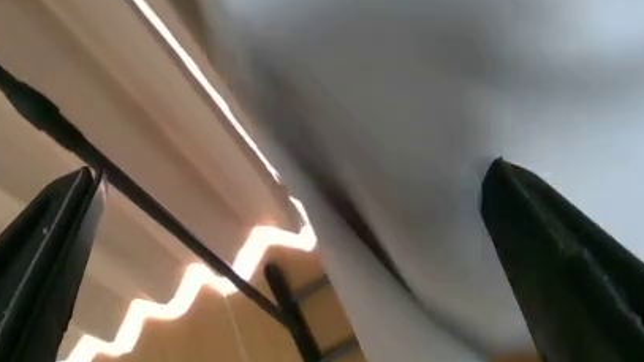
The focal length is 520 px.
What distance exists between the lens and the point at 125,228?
1.032 m

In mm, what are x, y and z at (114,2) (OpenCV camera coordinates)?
(-284, -246, 687)

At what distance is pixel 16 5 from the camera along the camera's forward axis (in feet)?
2.165

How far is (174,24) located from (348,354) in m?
0.759

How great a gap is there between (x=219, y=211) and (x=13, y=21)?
56.9 centimetres

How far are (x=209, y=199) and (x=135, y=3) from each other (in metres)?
0.479

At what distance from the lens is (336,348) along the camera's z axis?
1129 mm

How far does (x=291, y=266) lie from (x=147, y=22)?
0.714 metres

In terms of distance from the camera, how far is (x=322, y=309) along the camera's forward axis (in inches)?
46.75

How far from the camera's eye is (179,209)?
3.477 ft

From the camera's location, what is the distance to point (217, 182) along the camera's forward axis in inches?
41.01

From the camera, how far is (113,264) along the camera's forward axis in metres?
1.105

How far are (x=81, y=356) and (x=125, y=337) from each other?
0.486 feet

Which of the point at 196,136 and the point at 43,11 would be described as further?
the point at 196,136

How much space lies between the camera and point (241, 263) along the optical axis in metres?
1.291

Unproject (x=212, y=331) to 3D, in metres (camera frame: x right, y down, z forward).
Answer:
(-0.270, 0.372, 1.243)

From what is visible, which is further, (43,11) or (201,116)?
(201,116)

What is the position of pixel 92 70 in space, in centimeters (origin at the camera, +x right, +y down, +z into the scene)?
(-35.4, -17.3, 76.8)

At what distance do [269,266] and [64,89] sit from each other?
2.238 feet

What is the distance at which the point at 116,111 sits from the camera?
84.1 centimetres
